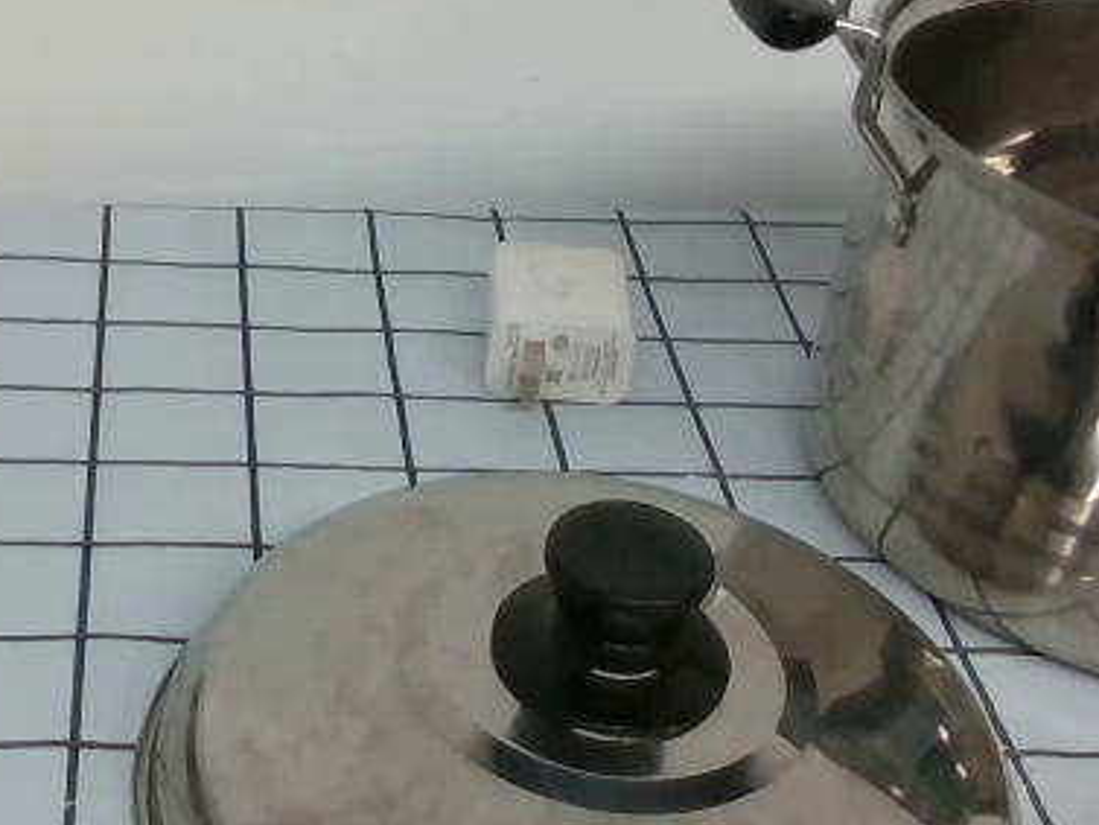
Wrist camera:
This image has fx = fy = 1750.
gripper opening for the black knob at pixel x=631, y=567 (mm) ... 35
